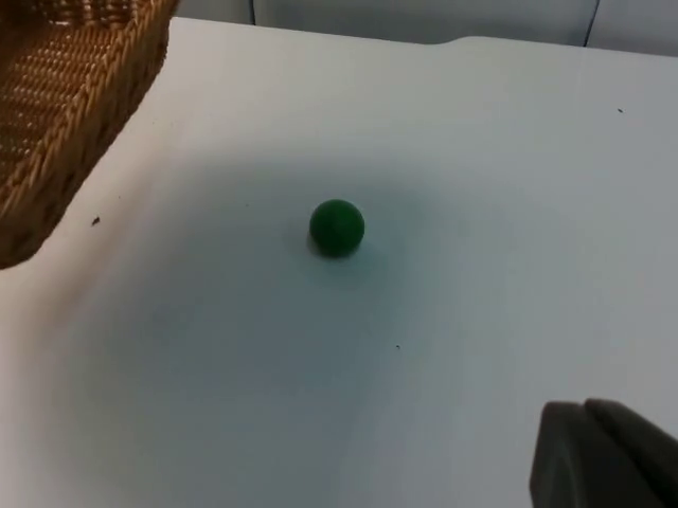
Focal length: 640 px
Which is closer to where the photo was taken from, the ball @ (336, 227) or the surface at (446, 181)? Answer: The closer one is the ball @ (336, 227).
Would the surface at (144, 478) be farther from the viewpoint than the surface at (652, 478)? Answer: yes
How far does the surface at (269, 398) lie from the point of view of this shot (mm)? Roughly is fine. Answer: It's roughly 430 mm from the lens.
